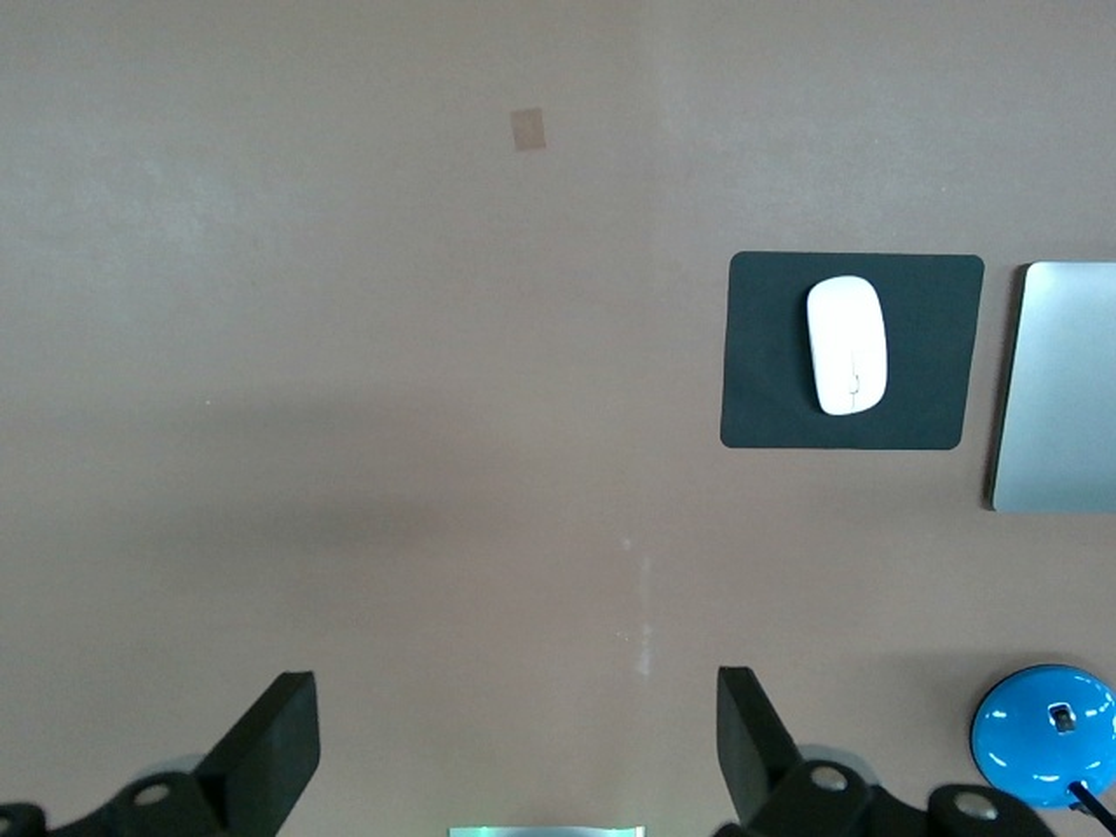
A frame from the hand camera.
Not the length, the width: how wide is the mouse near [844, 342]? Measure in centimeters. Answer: That'd be about 5.8 centimeters.
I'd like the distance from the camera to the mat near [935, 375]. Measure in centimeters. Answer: Roughly 55.8 centimeters from the viewpoint.
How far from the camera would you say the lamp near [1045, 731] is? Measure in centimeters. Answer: Somewhere near 60.0 centimeters.
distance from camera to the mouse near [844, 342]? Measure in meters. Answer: Roughly 0.533 meters from the viewpoint.
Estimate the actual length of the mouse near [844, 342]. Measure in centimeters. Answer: About 10.9 centimeters.
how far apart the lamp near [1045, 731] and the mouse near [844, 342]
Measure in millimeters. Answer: Roughly 404 millimeters in a straight line.
